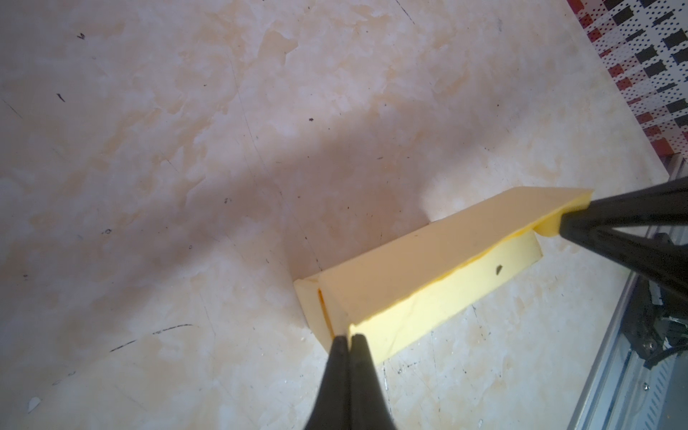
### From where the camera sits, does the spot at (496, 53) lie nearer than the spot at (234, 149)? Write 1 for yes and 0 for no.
0

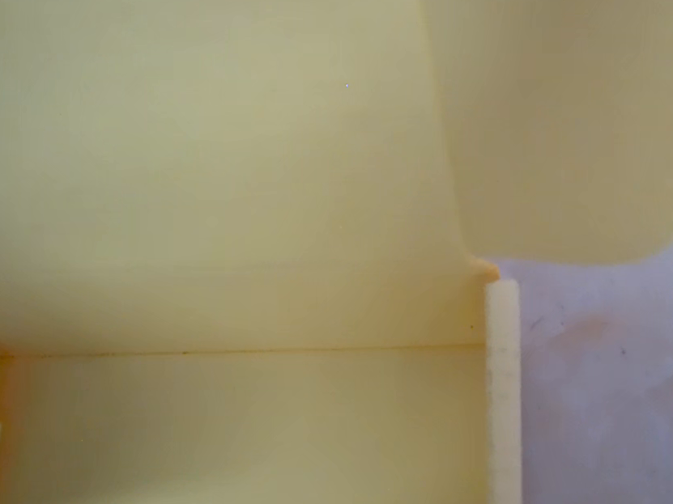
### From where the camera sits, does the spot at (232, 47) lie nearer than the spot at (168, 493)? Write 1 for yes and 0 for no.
1

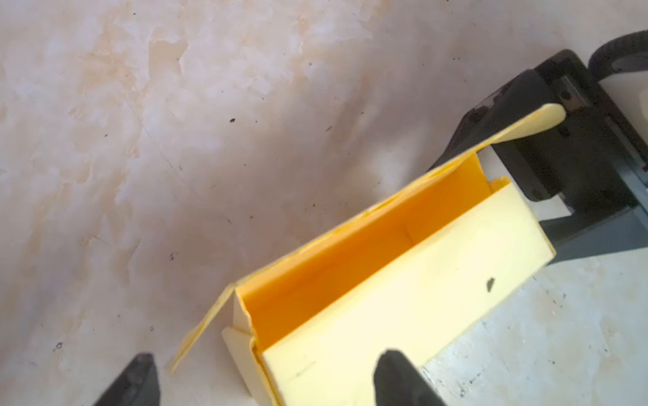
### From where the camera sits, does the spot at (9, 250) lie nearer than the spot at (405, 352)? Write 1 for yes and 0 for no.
0

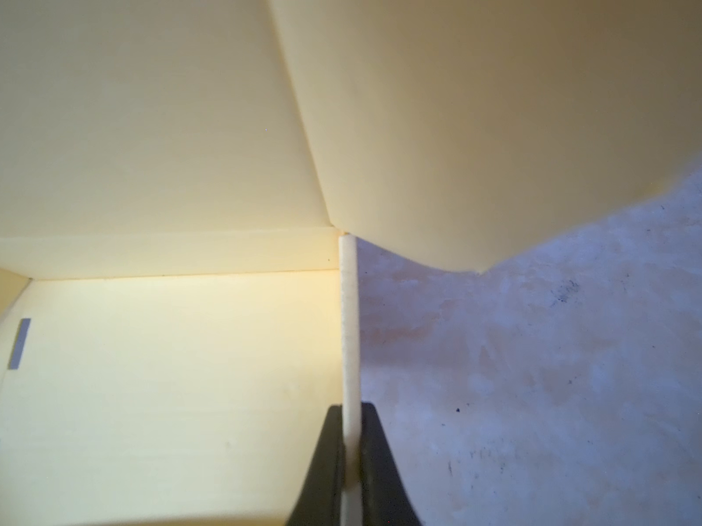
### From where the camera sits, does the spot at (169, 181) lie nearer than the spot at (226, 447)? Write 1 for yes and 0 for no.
1

